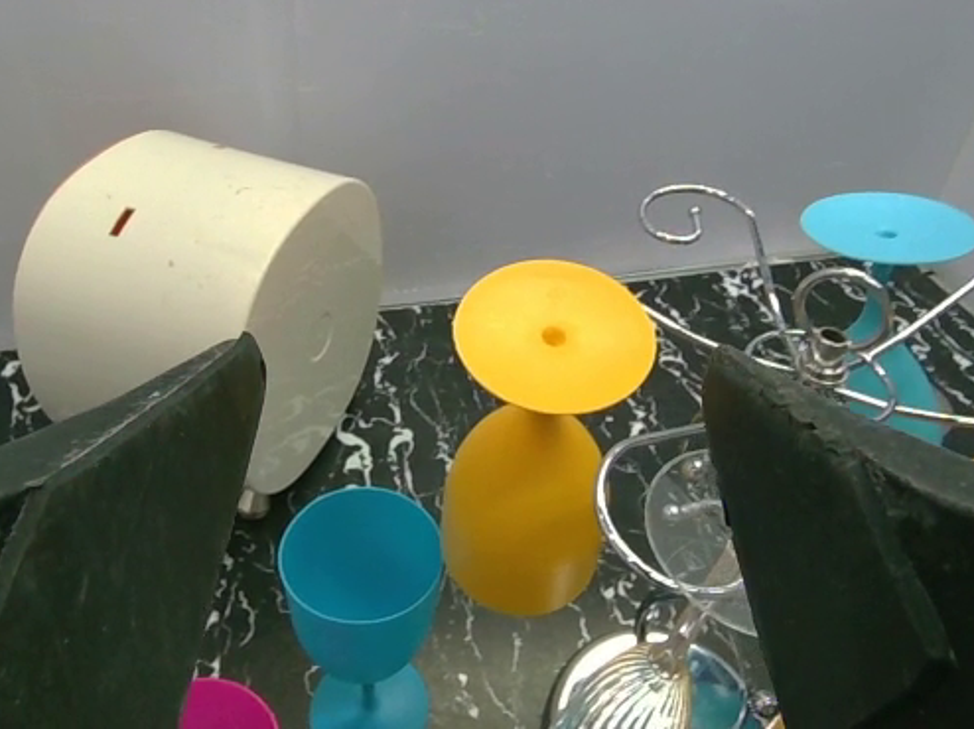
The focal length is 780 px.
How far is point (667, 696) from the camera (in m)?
0.480
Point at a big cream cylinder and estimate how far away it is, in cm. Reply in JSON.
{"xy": [180, 245], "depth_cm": 48.2}
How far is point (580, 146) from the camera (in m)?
0.807
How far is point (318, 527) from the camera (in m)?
0.423
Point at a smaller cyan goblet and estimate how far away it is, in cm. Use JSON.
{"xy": [359, 552], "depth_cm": 44.3}
